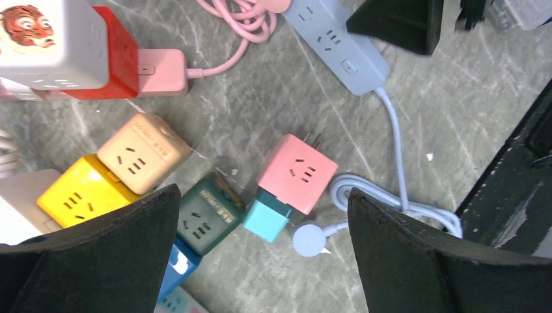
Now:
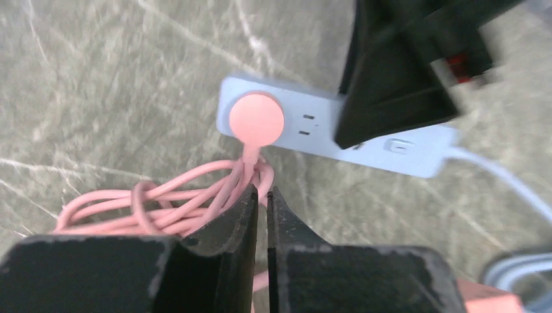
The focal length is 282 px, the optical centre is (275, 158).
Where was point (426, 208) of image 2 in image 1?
[312, 97]
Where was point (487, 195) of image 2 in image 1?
[359, 105]
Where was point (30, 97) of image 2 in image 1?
out of view
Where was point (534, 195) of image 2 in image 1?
[393, 116]
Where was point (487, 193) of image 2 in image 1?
[361, 103]
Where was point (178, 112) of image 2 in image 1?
out of view
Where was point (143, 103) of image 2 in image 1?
out of view
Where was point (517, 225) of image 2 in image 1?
[370, 131]
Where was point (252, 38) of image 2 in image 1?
out of view
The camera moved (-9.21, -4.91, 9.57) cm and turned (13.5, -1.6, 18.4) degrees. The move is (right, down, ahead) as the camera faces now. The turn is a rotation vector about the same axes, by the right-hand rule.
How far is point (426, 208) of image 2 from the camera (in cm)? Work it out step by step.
Same point in image 1: (312, 97)
Lens distortion: small
Without the rotation = (312, 97) rotated by (-13.5, 1.6, -18.4) degrees = (309, 154)
Parallax in x = 309 - 426 = -117 px
Pixels from centre = 309 - 275 = 34 px
Depth = (focal length * move right - pixels from centre * move ahead) / parallax = (282 * (-9.21) - 34 * 9.57) / (-117) = (-2597.22 - 325.38) / (-117) = -2922.6 / (-117) = 25.0 cm
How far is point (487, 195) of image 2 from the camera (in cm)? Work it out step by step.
Same point in image 1: (359, 105)
Lens distortion: small
Without the rotation = (359, 105) rotated by (-13.5, 1.6, -18.4) degrees = (355, 146)
Parallax in x = 355 - 487 = -132 px
Pixels from centre = 355 - 275 = 80 px
Depth = (focal length * move right - pixels from centre * move ahead) / parallax = (282 * (-9.21) - 80 * 9.57) / (-132) = (-2597.22 - 765.6) / (-132) = -3362.82 / (-132) = 25.5 cm
